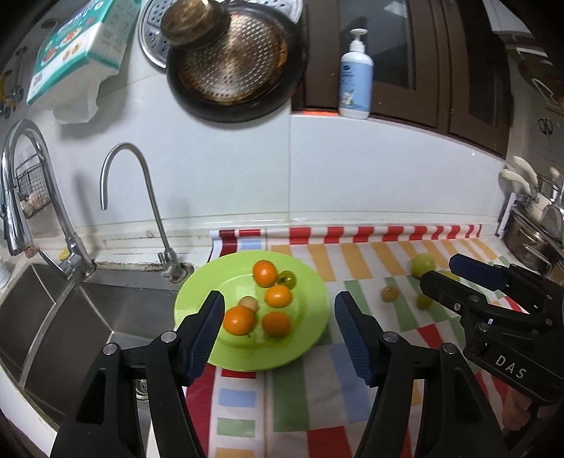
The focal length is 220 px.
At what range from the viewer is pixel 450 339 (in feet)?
0.734

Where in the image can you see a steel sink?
(53, 317)

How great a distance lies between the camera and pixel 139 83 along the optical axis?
10.02 inches

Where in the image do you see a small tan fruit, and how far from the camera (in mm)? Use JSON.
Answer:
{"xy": [247, 303], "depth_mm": 278}

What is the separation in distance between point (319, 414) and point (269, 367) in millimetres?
78

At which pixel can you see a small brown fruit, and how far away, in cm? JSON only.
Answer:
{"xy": [390, 293], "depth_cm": 29.3}

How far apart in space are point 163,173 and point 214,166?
10.5 cm

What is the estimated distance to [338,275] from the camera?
35.8 centimetres

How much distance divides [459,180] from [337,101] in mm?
352

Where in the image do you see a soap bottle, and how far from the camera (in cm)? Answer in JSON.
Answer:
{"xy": [356, 78], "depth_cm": 28.5}

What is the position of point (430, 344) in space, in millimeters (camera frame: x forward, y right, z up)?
(226, 213, -148)

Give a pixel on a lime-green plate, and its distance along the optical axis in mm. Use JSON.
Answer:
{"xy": [310, 292], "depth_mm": 309}

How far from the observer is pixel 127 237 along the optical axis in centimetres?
41.8

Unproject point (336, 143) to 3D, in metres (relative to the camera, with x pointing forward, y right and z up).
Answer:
(0.350, 0.101, 0.170)

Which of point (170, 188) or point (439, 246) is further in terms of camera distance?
point (439, 246)

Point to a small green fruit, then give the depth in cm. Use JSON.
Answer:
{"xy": [286, 279], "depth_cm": 31.4}

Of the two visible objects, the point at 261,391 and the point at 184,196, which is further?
the point at 184,196

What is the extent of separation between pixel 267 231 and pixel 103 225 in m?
0.418

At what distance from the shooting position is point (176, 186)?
0.380m

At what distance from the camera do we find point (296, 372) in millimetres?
217

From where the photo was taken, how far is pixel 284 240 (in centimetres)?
43.3

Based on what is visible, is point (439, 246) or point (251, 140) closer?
point (251, 140)

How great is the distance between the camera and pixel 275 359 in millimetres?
218
